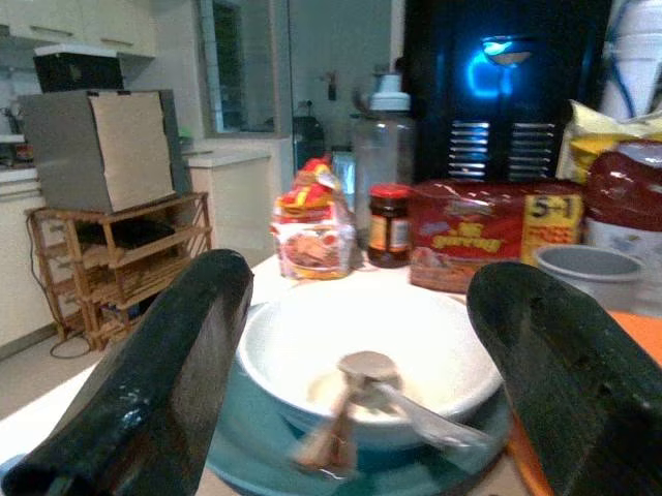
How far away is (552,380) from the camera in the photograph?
70mm

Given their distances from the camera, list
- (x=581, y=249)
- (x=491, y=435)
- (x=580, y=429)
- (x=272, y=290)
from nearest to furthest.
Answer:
1. (x=580, y=429)
2. (x=491, y=435)
3. (x=581, y=249)
4. (x=272, y=290)

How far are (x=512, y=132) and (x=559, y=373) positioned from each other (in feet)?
1.944

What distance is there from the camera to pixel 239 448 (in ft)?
0.775

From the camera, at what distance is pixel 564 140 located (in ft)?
1.809

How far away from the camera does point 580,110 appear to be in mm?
526

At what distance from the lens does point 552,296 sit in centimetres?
7.5

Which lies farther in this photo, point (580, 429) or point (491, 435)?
point (491, 435)

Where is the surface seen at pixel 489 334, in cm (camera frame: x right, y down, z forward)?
(3.6, 2.1, 9.4)

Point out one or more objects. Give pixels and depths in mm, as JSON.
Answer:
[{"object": "spoon", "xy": [369, 365], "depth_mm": 290}]

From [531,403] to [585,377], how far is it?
1.8 cm

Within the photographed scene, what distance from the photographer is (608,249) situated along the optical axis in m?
0.376

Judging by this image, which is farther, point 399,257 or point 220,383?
point 399,257

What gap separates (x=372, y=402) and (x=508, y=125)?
1.571 feet

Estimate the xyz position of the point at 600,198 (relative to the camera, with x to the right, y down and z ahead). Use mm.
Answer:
(260, -42, 401)

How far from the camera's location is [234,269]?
0.091 metres

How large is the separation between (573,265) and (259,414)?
0.294 meters

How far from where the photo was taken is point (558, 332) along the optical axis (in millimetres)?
70
